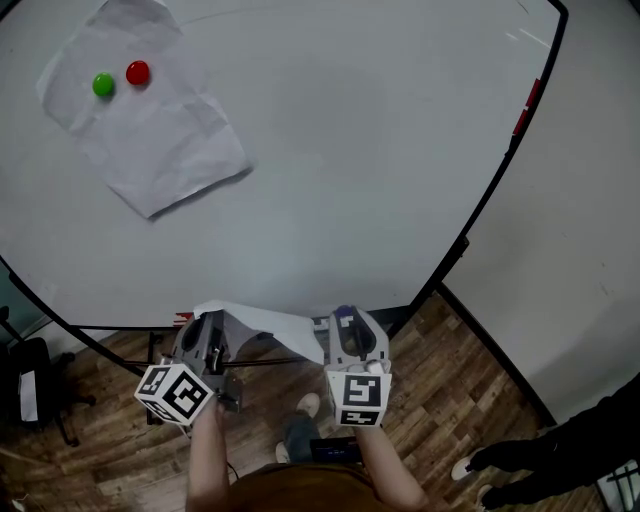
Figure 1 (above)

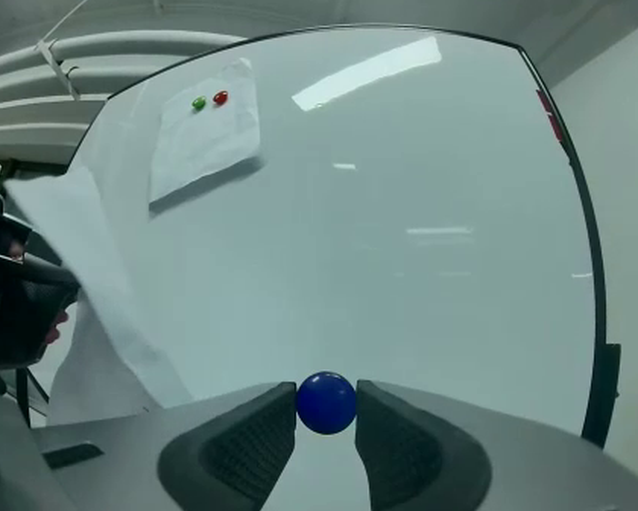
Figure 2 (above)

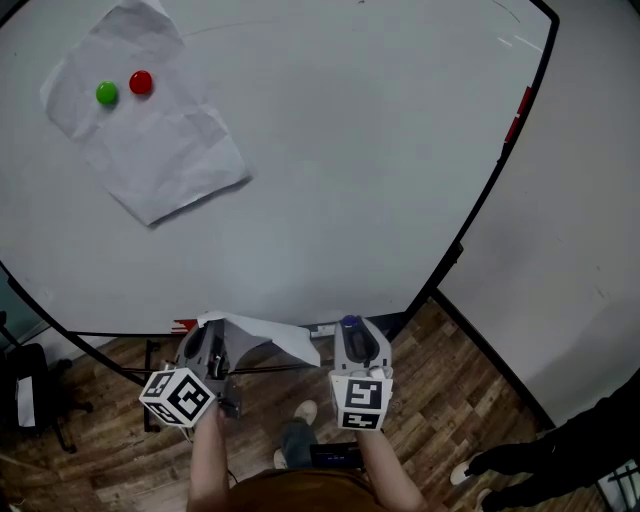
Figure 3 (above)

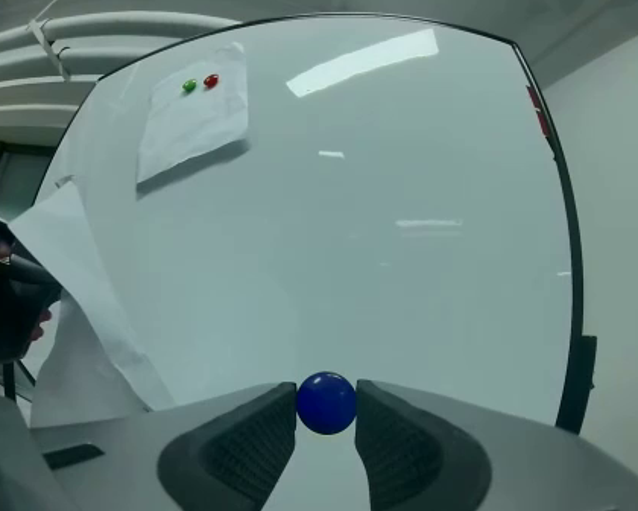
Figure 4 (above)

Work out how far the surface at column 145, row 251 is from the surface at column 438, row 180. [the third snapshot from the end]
40.3 cm
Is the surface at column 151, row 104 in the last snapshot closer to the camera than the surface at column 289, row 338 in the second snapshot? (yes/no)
No
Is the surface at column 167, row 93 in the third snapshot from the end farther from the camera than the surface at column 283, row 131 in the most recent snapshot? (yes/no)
Yes
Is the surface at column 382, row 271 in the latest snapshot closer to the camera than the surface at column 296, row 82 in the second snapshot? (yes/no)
Yes
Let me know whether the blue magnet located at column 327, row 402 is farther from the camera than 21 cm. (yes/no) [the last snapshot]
No
